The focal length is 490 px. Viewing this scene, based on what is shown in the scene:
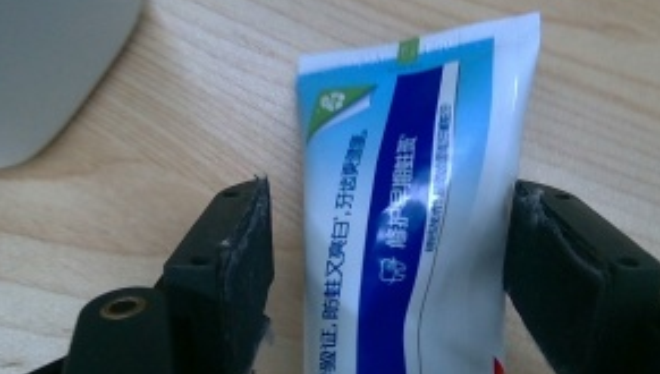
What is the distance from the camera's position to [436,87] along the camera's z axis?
4.07 inches

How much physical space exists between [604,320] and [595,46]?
0.333 ft

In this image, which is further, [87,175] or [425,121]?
[87,175]

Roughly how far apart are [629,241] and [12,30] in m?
0.113

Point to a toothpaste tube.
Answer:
[404, 245]

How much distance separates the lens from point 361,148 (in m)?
0.103

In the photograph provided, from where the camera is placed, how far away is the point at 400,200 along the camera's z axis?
9.6cm

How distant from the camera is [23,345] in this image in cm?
11.6

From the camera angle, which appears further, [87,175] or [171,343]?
[87,175]

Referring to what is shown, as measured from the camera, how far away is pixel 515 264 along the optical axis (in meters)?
0.090

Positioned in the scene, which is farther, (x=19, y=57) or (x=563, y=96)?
(x=563, y=96)

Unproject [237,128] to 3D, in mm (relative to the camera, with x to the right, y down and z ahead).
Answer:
(-24, -15, 130)

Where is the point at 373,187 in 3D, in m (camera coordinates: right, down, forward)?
(0.009, 0.000, 0.099)

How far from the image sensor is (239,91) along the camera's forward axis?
0.434 ft

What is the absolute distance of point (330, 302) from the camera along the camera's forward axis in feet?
0.310

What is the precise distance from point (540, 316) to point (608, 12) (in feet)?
0.348

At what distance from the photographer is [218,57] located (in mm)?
134

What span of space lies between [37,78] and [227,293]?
7.1 cm
